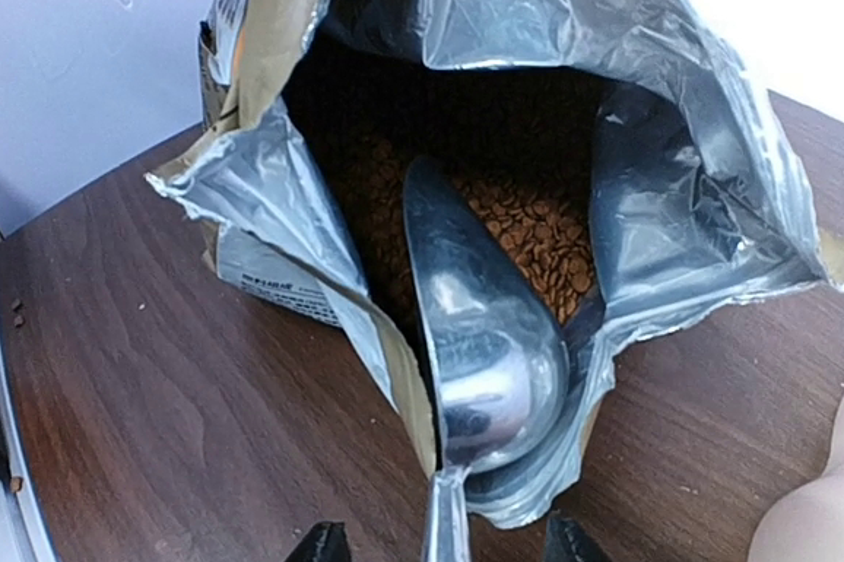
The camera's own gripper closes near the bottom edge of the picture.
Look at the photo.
Depth aside, aligning with the scoop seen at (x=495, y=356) needs a move of 0.5 in to the right and 0.9 in up.
The side of the gripper that the bag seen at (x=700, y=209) is on is the right.
In the pointing direction, the distance still to close between the jaws and the bag is 3.0 in.
Along the tool axis, the scoop sits beyond the tool tip by 1.4 in.
In the wrist camera image, the vertical offset of the bag from the gripper's pointing line is 2.0 in up.
